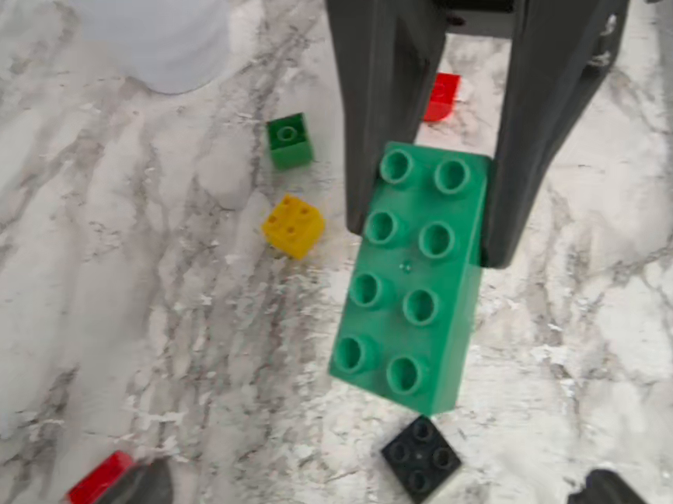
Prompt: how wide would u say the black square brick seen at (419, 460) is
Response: approx. 3 cm

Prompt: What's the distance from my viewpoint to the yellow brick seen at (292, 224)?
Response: approx. 36 cm

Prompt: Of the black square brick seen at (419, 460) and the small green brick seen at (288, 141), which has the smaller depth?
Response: the black square brick

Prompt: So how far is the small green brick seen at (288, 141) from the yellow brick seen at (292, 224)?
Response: approx. 7 cm

